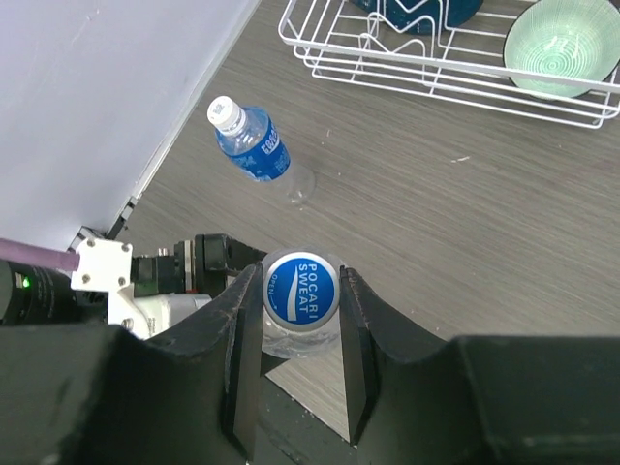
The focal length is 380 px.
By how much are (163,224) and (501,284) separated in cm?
49.5

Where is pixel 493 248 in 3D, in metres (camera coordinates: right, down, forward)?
(0.216, 0.019, 0.448)

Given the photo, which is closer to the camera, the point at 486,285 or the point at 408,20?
the point at 486,285

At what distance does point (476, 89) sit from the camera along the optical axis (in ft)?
1.60

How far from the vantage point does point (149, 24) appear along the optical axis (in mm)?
584

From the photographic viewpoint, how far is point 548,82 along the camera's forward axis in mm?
364

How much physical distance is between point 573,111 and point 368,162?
0.24 m

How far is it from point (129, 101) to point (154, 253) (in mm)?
254

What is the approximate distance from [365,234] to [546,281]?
21.5 cm

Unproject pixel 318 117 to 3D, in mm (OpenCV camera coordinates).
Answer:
(10, -169, 559)

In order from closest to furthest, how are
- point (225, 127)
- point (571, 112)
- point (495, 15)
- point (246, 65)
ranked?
point (225, 127), point (571, 112), point (495, 15), point (246, 65)

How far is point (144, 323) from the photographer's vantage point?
0.492ft

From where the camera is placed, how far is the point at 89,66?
543mm

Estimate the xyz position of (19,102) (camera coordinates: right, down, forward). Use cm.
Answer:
(-38.6, -17.2, 49.7)

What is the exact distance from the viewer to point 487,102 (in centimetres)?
48.2

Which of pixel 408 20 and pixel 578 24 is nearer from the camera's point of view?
pixel 578 24

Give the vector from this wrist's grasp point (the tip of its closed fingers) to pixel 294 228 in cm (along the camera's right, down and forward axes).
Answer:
(-2.0, -2.4, 38.5)

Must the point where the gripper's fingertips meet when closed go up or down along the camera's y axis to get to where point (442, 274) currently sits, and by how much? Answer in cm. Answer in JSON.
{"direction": "down", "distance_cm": 3.4}

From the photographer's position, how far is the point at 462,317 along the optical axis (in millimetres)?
443

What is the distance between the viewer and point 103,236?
26.36 inches

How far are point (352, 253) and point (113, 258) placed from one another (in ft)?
1.23

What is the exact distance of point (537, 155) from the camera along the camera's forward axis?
0.45 meters

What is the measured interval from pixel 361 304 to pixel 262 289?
0.04 metres

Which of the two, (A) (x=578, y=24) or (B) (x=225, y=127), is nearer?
(B) (x=225, y=127)

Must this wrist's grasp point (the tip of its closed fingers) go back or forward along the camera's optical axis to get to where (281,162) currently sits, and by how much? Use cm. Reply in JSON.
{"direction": "forward", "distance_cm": 27.0}

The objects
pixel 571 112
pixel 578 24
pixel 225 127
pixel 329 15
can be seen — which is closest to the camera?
pixel 225 127

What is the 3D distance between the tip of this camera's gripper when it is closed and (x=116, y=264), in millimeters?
75
